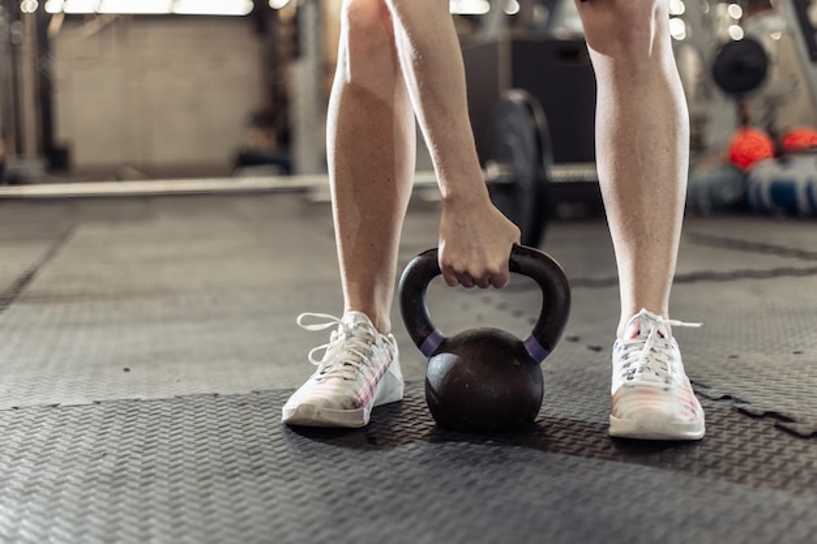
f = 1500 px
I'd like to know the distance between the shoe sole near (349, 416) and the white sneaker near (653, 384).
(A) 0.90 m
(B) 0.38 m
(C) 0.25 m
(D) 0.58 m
B

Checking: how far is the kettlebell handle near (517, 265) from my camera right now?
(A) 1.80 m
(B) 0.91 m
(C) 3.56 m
A

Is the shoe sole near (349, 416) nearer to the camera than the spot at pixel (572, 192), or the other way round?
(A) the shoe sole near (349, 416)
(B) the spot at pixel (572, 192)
A

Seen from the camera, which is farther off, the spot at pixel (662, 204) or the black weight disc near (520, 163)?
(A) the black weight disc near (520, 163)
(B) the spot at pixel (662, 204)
A

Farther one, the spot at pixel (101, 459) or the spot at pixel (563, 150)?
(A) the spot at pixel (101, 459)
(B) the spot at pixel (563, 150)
B

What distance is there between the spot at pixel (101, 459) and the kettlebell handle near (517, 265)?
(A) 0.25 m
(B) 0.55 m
B

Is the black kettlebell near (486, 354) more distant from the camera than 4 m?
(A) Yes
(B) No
B

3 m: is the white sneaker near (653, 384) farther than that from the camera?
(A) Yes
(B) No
B

